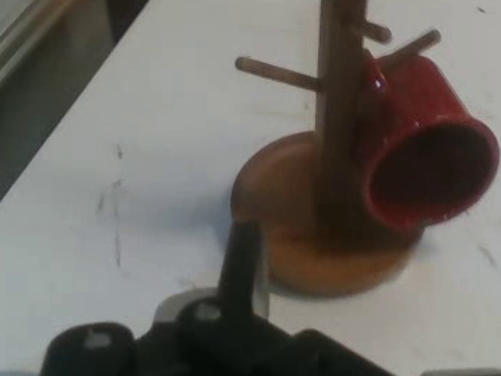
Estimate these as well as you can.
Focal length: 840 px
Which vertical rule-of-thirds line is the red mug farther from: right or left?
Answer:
left
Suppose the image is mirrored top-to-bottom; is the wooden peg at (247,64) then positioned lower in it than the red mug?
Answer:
yes
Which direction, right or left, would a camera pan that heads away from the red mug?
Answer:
left
